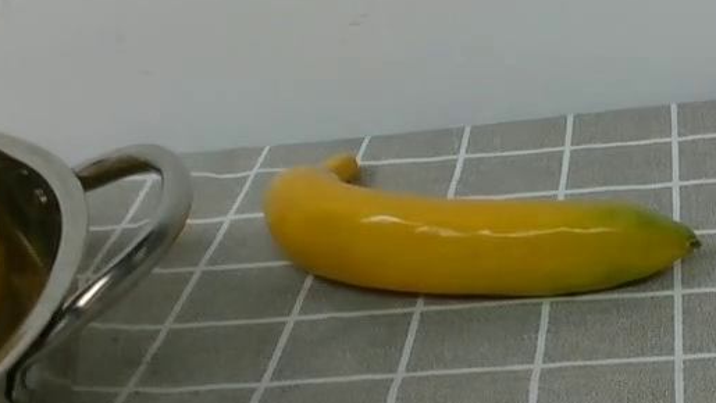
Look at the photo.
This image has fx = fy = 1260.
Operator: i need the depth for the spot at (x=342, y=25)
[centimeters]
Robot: The camera is separated from the spot at (x=342, y=25) by 56.3 centimeters.
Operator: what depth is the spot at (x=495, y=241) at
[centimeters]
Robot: Along the camera's viewing axis, the spot at (x=495, y=241) is 44.9 centimeters out.
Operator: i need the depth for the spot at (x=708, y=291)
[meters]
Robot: The z-distance from the camera to the spot at (x=708, y=291) is 0.432 meters.
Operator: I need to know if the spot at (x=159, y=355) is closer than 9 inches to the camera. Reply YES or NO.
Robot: NO
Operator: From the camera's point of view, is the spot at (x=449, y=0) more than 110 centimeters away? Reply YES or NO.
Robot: NO
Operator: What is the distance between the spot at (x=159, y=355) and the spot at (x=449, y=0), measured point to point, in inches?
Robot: distance from the spot at (x=159, y=355) to the spot at (x=449, y=0) is roughly 7.5 inches
